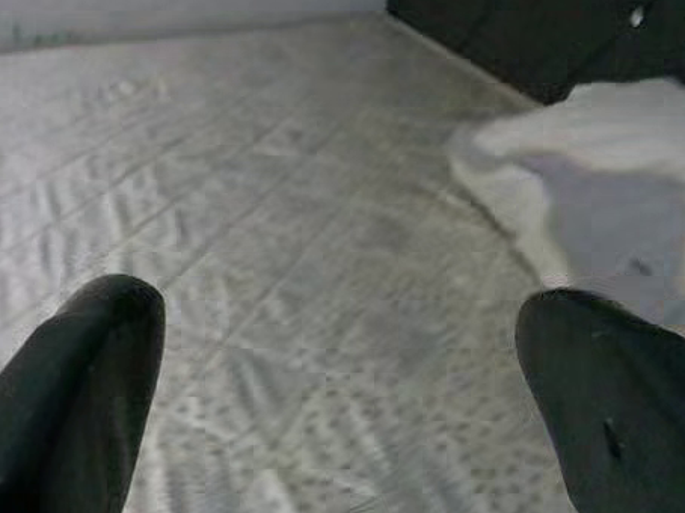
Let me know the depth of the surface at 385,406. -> Approximately 52.5 cm.
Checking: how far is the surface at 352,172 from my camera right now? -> Approximately 85.8 cm.
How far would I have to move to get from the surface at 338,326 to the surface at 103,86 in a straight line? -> Approximately 72.6 cm.
